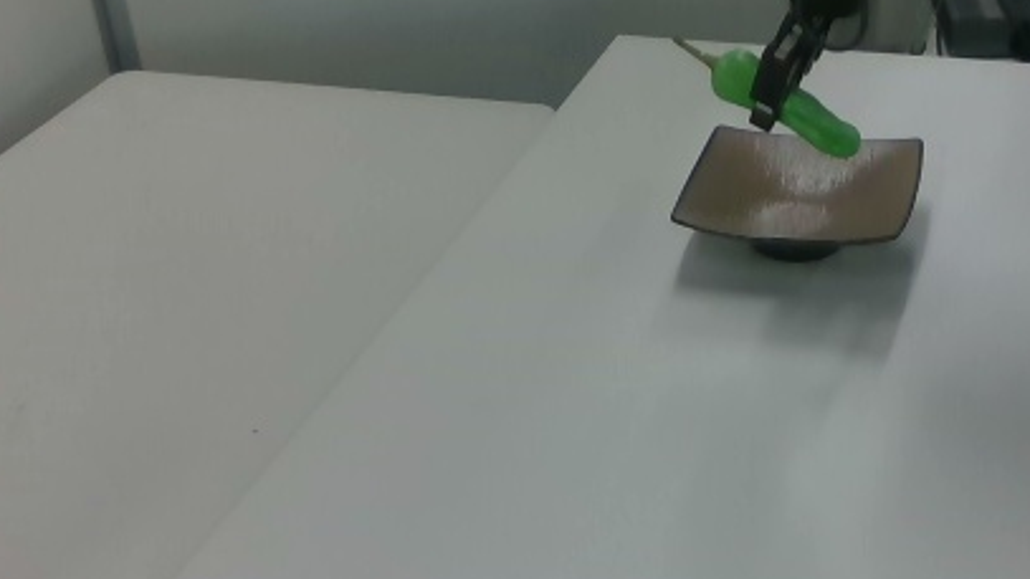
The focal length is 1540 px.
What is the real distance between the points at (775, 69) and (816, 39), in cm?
4.7
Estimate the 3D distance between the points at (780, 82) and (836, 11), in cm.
7.1
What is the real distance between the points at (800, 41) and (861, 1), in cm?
5.7
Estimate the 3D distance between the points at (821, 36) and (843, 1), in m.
0.044
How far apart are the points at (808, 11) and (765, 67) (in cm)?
5.5
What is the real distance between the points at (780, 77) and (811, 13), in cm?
5.5
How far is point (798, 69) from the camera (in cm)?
130.2
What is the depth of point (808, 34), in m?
1.265
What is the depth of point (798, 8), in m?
1.256
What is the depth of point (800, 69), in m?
1.302
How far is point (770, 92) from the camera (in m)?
1.303
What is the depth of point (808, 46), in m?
1.292
